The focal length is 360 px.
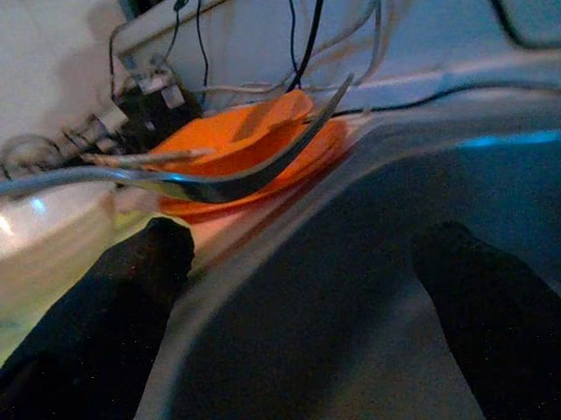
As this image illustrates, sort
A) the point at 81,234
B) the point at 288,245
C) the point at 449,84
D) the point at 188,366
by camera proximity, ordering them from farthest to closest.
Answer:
the point at 449,84 > the point at 288,245 > the point at 81,234 > the point at 188,366

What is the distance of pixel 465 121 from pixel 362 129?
0.112 meters

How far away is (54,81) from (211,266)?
671 mm

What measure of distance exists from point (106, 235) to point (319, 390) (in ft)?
0.700

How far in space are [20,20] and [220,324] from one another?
76.4 centimetres

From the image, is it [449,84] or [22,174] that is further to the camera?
[22,174]

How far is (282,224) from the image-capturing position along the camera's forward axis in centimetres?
29.7

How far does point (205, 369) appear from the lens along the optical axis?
8.37 inches

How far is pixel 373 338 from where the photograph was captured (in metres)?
0.341

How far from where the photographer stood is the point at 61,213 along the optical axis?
0.323 m

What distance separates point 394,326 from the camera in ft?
1.144

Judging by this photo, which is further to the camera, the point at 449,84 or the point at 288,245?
the point at 449,84

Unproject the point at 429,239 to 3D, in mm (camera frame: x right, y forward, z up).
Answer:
(40, 95, -9)

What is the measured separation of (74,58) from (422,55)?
69.6cm

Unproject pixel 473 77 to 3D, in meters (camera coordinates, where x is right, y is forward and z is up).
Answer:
(0.199, 0.363, 0.131)

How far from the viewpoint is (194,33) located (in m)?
0.611

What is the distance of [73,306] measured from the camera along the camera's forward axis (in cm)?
6.4

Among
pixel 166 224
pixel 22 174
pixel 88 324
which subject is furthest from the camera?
pixel 22 174

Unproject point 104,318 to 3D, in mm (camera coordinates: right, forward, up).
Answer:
(-31, 62, -20)

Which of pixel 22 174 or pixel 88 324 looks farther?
pixel 22 174

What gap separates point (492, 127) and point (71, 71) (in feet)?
2.561

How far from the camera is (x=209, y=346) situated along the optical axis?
0.729 ft

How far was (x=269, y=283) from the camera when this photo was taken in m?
0.267
